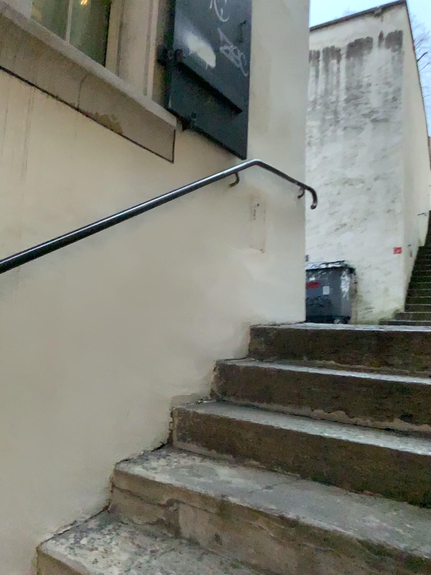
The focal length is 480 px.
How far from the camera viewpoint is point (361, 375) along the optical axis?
1801mm

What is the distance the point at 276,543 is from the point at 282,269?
1828 mm

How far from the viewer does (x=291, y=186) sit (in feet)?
9.61

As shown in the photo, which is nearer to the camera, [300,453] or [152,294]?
[300,453]

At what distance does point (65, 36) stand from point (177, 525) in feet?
5.79

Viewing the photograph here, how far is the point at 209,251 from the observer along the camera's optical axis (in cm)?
228

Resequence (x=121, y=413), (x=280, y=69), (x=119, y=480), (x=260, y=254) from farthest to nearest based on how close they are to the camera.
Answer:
1. (x=280, y=69)
2. (x=260, y=254)
3. (x=121, y=413)
4. (x=119, y=480)

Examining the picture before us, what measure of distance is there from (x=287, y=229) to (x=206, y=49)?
1.20 m

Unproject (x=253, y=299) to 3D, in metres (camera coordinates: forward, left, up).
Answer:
(2.58, -0.21, -0.09)

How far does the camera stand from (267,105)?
2.81m

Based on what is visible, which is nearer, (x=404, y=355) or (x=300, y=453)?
(x=300, y=453)

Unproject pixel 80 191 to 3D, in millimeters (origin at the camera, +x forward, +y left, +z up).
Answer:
(1639, 457, 308)

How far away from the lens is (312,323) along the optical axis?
2424 mm

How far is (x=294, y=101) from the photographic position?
3.13 meters

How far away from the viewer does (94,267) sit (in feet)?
5.49

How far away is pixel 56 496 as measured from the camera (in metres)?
1.49

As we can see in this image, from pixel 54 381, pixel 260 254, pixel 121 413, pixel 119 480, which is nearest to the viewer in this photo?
pixel 54 381

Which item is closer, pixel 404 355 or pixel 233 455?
pixel 233 455

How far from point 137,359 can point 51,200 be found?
2.22ft

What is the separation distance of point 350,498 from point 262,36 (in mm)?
2429

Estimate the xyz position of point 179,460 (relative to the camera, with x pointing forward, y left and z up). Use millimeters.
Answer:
(1728, 126, -645)

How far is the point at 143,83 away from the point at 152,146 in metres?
0.26

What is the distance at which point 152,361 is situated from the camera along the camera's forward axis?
1.92m
